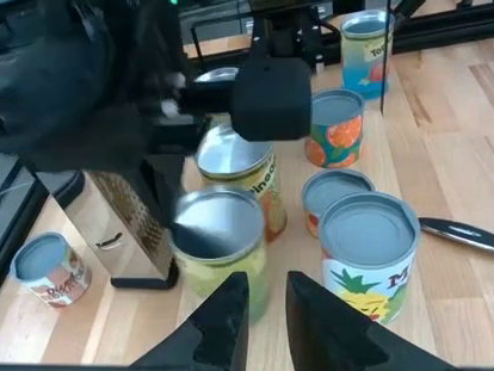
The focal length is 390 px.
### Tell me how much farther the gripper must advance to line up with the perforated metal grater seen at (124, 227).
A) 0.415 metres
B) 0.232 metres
B

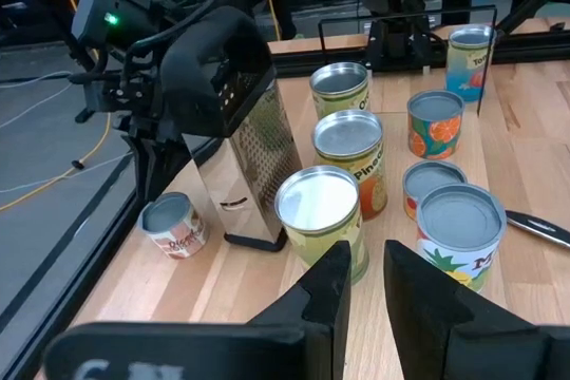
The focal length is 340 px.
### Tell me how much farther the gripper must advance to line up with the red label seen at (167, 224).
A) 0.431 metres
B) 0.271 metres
B

